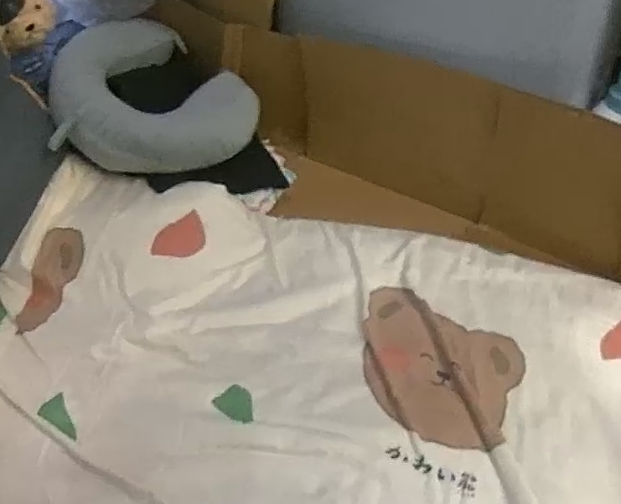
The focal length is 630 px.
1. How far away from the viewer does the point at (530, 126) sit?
It's roughly 72.7 centimetres from the lens.
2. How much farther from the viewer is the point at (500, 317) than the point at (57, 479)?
Approximately 11.8 centimetres.
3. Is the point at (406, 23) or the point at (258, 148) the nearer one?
the point at (406, 23)
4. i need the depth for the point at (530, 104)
Depth: 71.1 centimetres.
